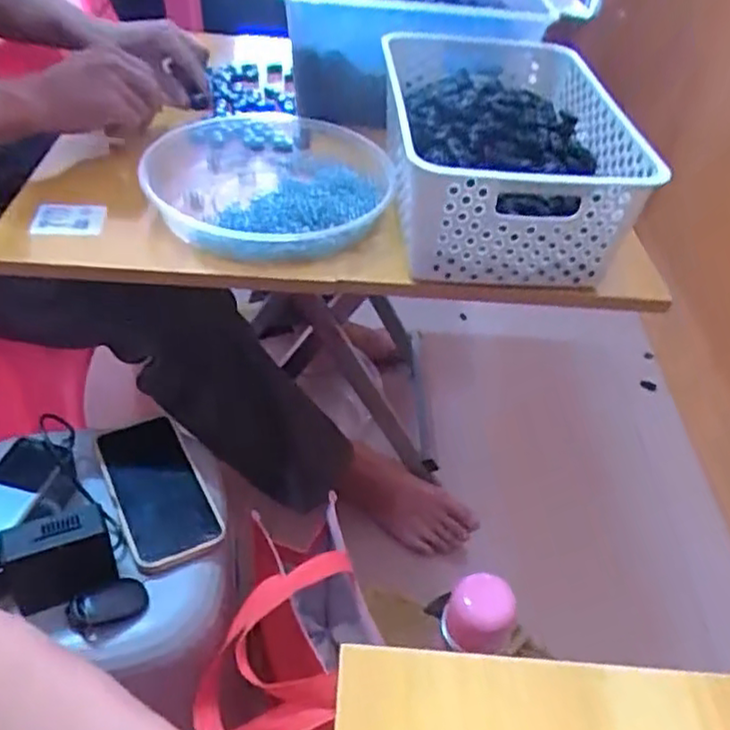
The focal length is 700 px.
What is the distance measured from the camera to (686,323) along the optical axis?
1.280 metres

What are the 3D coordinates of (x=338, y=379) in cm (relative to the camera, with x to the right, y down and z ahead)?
(-4.3, 2.4, 113.4)

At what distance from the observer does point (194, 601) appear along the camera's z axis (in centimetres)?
58.4

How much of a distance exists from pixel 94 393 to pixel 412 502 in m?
0.439

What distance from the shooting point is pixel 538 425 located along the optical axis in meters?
1.379

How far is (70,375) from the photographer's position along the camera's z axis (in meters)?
0.775

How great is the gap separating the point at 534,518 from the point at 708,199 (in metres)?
0.676

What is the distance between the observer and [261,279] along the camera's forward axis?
1.908 feet

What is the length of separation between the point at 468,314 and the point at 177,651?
928mm

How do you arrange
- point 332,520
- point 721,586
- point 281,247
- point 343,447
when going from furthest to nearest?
1. point 721,586
2. point 343,447
3. point 332,520
4. point 281,247

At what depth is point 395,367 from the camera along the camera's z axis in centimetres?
118.9

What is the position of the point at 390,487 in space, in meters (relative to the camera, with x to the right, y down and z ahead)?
(0.035, 0.168, 0.949)

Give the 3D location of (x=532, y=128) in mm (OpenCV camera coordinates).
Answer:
(153, -215, 634)

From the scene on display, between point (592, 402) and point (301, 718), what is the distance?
0.988 meters

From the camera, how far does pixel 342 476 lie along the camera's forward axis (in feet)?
3.058

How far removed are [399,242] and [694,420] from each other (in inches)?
36.71

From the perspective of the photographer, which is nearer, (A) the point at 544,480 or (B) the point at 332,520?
(B) the point at 332,520

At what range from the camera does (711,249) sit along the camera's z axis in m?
1.209

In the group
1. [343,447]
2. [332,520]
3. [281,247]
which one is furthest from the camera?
[343,447]

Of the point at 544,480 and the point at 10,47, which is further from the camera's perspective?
the point at 544,480

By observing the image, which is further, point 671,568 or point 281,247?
point 671,568

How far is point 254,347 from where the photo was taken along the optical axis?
797 mm

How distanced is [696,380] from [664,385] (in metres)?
0.056
